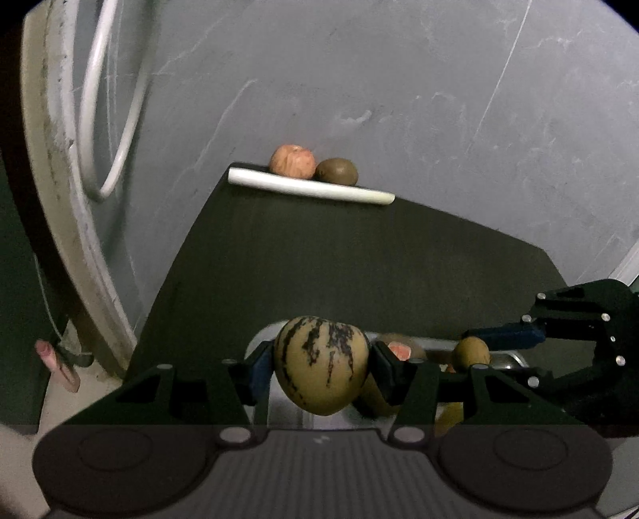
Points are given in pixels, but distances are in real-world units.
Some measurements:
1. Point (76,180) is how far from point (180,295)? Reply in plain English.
Taking depth into account, point (180,295) and point (76,180) are 323 millimetres apart.
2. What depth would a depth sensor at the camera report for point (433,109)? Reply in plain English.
The photo places point (433,109) at a depth of 376 millimetres.
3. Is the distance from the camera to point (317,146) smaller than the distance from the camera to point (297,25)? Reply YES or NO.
NO
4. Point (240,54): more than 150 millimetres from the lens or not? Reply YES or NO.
YES
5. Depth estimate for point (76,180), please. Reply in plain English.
From where the picture was taken, point (76,180) is about 329 millimetres away.
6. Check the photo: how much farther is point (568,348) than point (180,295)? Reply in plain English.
Point (568,348) sits deeper in the scene than point (180,295), by 89 millimetres.
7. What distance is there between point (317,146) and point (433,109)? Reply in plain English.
The Euclidean distance from point (317,146) to point (433,109) measures 190 millimetres.
